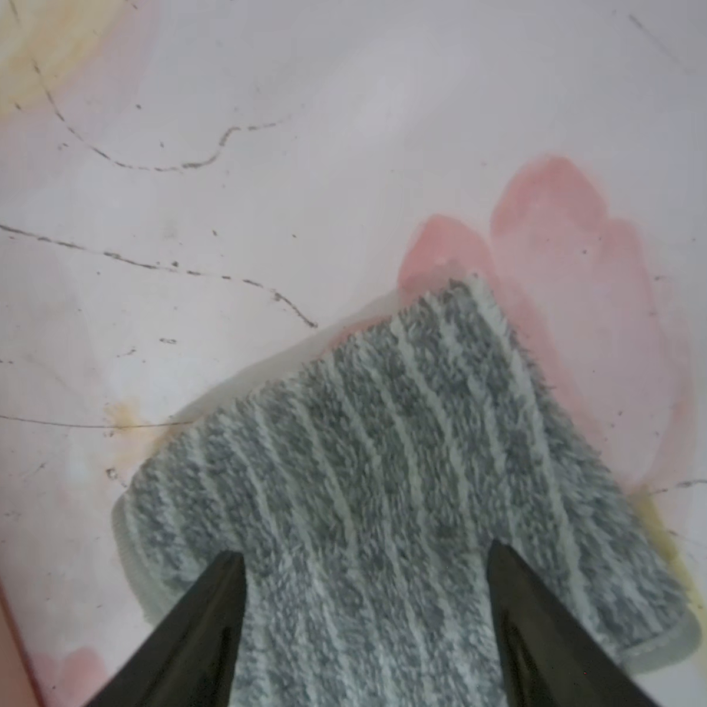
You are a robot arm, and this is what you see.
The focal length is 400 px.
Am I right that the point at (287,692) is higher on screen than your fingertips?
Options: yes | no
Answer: no
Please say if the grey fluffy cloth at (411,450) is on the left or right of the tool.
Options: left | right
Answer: right
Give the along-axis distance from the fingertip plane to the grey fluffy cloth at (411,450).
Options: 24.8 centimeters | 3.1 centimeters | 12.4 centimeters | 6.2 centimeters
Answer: 3.1 centimeters
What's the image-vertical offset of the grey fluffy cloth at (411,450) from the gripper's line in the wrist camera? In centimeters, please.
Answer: up by 0.9 centimeters
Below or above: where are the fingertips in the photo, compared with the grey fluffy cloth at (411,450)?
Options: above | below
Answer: below
